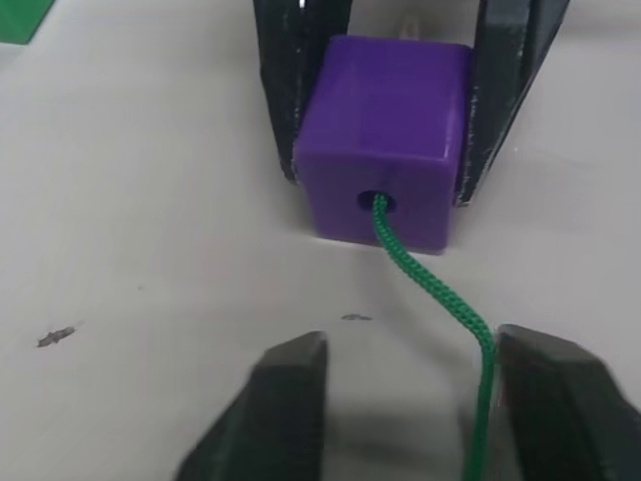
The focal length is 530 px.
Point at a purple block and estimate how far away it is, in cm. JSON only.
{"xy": [382, 128], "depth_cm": 9.1}
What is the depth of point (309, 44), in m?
0.096
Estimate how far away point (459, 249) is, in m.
0.114
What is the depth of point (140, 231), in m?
0.121
